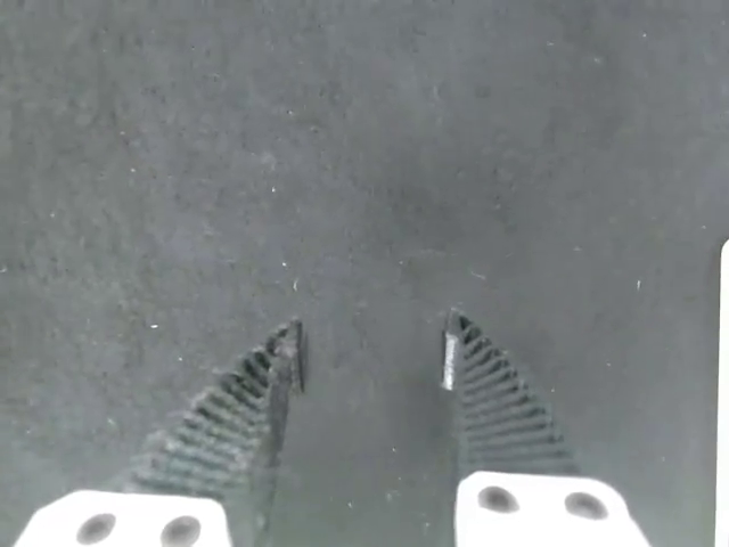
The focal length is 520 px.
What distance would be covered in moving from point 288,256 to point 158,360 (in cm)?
5.5

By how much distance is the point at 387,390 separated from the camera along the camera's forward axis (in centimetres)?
16.0

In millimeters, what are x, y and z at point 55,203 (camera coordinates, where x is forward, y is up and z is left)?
(160, 20, 93)

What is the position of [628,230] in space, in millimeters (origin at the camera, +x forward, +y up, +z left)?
(185, 14, -97)

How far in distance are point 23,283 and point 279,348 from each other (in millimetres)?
104

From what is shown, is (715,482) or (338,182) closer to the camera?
(338,182)

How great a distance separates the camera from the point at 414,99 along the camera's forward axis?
0.554 ft

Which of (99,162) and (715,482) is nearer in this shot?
(99,162)

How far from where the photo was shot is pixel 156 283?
0.168m

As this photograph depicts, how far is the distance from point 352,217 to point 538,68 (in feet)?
0.258

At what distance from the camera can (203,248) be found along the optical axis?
6.63 inches

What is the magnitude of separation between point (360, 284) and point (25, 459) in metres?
0.120

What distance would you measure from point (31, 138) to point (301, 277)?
0.301 ft

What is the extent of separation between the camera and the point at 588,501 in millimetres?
69

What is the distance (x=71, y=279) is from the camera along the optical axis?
0.540ft

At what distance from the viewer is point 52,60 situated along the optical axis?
0.153m

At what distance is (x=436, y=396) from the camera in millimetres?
164

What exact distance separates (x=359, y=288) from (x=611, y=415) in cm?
10.9

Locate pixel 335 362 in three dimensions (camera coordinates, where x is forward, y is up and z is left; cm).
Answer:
(15.5, -2.8, 0.7)

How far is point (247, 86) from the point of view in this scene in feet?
0.531
